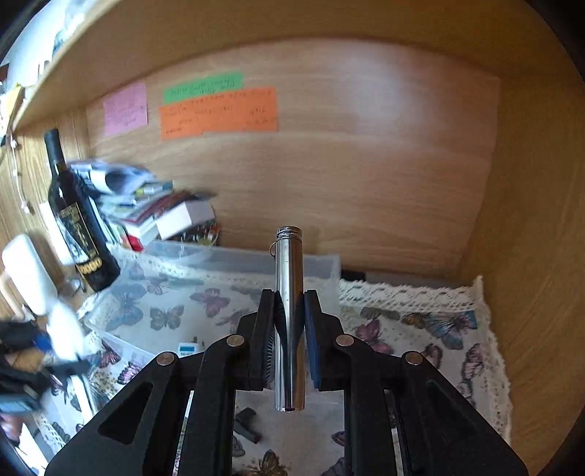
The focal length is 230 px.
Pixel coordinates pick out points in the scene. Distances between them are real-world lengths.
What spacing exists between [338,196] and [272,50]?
8.81 inches

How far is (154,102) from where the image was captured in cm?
27.6

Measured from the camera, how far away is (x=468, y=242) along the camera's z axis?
27.5 centimetres

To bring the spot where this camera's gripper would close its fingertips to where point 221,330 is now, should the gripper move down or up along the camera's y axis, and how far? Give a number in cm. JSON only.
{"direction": "down", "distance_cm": 6.9}

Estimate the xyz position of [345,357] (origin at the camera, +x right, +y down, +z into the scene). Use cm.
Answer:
(2.1, 4.1, 7.2)

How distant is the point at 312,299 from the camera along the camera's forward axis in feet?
0.361

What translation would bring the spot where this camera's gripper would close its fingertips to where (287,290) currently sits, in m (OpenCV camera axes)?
(-0.001, -0.011, -0.012)

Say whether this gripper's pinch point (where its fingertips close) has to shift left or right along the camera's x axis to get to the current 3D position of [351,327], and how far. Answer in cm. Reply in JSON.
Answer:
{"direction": "right", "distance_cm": 7.6}

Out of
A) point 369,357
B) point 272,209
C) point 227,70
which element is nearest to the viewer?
point 369,357

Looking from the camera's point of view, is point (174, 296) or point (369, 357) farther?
point (174, 296)

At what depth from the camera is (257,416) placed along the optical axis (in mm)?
165

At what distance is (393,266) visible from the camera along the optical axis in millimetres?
343

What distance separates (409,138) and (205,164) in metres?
0.302

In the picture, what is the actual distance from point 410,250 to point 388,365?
300 mm

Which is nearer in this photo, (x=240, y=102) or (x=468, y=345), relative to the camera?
(x=468, y=345)

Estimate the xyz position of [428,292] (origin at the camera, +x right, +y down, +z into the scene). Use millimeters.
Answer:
(195, 69, 262)

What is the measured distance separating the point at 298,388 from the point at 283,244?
0.081m

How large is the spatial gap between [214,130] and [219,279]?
0.722ft

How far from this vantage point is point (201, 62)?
0.754 ft

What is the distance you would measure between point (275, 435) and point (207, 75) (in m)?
0.436

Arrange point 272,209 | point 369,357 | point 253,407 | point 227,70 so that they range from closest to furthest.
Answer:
point 369,357
point 253,407
point 227,70
point 272,209

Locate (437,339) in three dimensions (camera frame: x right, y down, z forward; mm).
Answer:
(189, 121, 218)

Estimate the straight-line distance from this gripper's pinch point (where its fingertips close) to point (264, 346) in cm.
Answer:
5.4

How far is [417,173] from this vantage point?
0.257m

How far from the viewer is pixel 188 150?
320mm

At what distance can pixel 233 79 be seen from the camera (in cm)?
24.3
